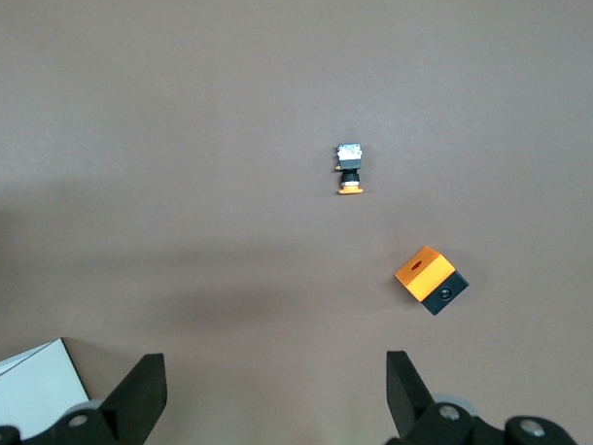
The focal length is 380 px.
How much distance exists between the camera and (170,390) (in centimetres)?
66.4

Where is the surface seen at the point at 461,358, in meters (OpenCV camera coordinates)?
(0.284, 0.234, 0.641)

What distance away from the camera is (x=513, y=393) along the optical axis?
2.119 ft

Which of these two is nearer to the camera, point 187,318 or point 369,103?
point 369,103

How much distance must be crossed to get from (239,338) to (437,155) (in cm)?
45.1

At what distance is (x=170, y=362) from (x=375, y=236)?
1.369ft

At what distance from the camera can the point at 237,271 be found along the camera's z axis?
63.5 centimetres

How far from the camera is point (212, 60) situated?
597 millimetres

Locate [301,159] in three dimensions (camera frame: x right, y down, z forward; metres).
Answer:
(0.009, -0.102, 0.610)

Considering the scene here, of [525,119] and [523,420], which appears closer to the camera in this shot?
[523,420]

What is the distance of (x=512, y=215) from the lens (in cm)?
60.9

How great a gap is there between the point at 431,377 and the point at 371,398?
0.110m

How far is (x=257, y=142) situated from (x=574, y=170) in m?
0.515

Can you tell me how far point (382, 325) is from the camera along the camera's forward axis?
2.097ft

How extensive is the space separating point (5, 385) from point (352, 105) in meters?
0.646

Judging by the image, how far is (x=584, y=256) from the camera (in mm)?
613

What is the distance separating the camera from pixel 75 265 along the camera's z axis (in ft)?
2.106

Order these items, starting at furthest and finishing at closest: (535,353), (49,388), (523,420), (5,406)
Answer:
(535,353)
(49,388)
(5,406)
(523,420)

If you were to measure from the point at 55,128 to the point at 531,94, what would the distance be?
30.28 inches

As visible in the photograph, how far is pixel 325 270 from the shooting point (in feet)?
2.068

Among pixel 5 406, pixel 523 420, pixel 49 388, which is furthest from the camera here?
pixel 49 388

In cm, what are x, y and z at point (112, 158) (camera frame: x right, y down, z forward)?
(-30.3, -10.5, 62.0)

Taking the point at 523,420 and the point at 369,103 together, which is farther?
the point at 369,103
